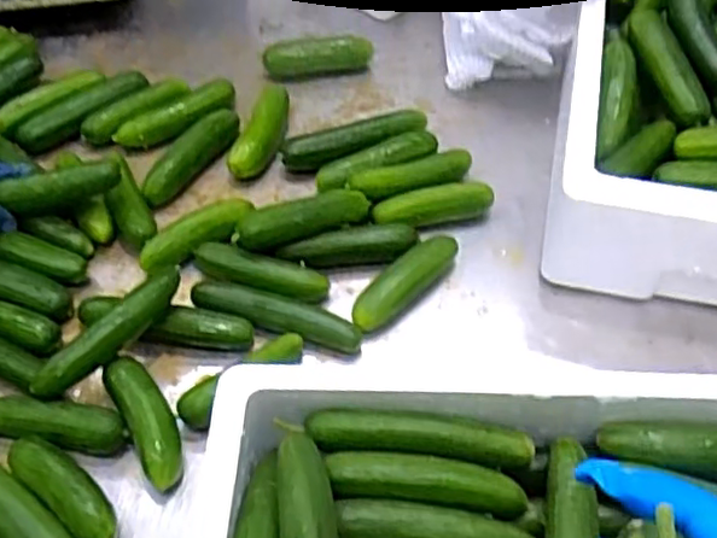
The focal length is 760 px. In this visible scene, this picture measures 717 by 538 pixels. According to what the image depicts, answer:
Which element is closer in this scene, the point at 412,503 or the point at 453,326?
the point at 412,503

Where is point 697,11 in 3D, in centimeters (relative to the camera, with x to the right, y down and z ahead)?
(31.0, -23.6, 69.3)

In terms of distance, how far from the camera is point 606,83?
25.93 inches

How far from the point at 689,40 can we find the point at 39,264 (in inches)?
24.05

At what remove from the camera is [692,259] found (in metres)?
0.60

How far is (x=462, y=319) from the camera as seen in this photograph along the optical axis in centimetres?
65.7

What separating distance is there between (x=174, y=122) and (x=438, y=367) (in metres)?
0.36

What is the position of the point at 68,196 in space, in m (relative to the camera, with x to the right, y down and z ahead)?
(-0.252, -0.063, 0.658)

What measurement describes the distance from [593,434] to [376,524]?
6.45 inches

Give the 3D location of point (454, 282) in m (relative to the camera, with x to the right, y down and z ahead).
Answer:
(0.086, 0.012, 0.676)

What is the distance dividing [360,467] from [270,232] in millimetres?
249

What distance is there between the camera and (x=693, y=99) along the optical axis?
64.4 centimetres

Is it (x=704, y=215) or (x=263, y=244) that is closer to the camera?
(x=704, y=215)

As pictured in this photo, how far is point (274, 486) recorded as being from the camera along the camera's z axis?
44.5cm

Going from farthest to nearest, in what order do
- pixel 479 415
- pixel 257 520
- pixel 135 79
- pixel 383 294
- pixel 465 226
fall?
pixel 135 79
pixel 465 226
pixel 383 294
pixel 479 415
pixel 257 520

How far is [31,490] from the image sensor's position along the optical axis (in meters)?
0.53

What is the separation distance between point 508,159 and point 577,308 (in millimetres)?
189

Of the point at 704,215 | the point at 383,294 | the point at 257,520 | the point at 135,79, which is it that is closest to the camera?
the point at 257,520

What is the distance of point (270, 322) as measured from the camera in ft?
2.05

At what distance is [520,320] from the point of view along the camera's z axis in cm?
65.4

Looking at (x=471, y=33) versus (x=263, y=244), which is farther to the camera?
(x=471, y=33)

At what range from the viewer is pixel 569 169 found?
59.6 centimetres

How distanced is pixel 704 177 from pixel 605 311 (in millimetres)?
136
